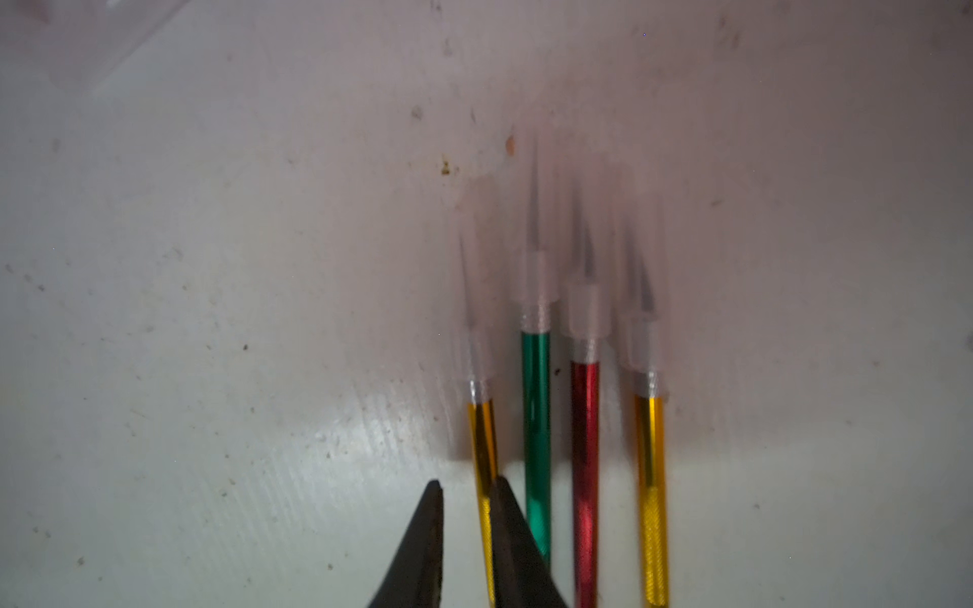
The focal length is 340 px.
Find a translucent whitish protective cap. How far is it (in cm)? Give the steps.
Position in the image: (471, 340)
Endpoints: (457, 209), (479, 402)
Size in pixels = √((479 - 457)² + (402 - 209)²) = 194 px
True size ≈ 5.4 cm
Distance = focal length × true size / size in pixels = 340 × 5.4 / 194 = 9.5 cm
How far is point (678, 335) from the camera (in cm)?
9.6
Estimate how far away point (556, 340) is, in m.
0.097
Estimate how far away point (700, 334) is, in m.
0.095
